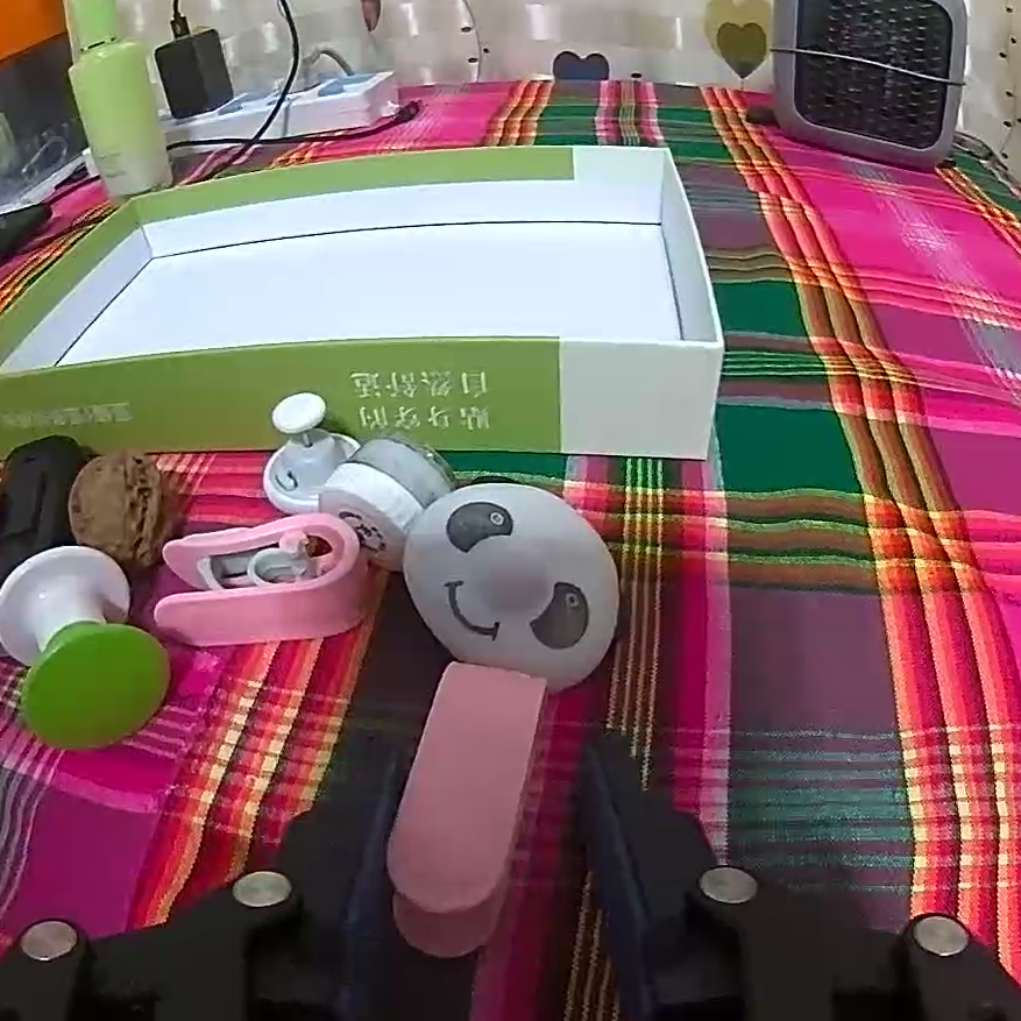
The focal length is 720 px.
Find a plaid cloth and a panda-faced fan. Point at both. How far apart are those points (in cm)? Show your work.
Plaid cloth: at (1015, 607), depth: about 13.6 cm
Panda-faced fan: at (510, 582), depth: about 13.2 cm
Offset in the image plane: about 12.2 cm
Depth offset = 13.6 - 13.2 = 0.4 cm
Straight-line distance = sqrt(offset in the image plane^2 + depth offset^2) = sqrt(12.2^2 + 0.4^2) = 12.2 cm
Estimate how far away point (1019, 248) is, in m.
0.263
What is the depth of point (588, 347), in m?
0.154
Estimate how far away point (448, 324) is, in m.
0.225
